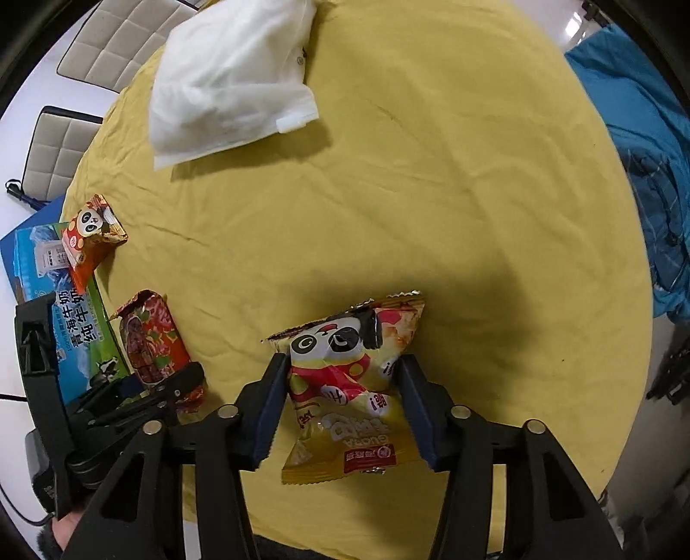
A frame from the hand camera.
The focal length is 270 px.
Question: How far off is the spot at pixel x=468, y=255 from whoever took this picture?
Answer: 0.106m

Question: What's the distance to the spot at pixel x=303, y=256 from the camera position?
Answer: 0.132m

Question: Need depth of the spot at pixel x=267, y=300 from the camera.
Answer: 0.145m

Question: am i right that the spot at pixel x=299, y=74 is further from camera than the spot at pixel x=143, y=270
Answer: no

